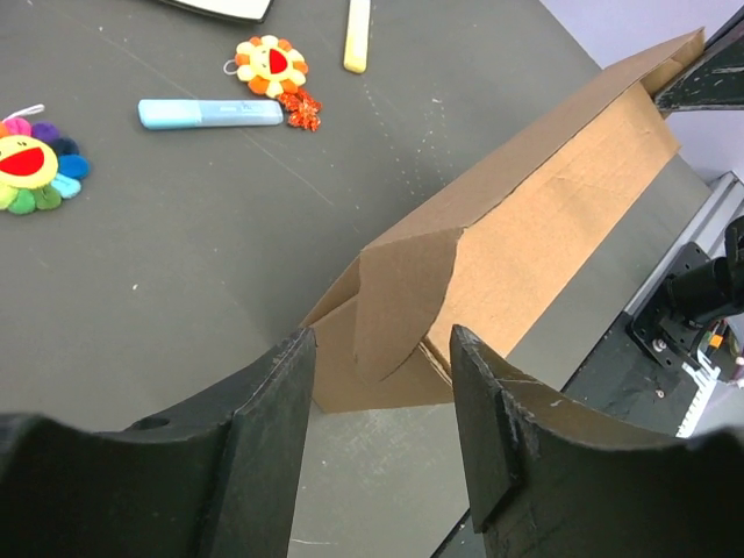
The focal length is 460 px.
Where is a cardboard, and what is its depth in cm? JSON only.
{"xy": [481, 258], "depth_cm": 20.7}
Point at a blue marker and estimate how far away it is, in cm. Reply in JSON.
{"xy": [158, 113], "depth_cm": 36.3}
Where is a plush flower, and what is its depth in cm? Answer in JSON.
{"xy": [44, 167], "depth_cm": 31.6}
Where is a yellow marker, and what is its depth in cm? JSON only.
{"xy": [357, 29], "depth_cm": 49.2}
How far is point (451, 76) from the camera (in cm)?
54.1
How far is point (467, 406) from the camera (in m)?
0.113
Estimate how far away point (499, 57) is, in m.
0.590
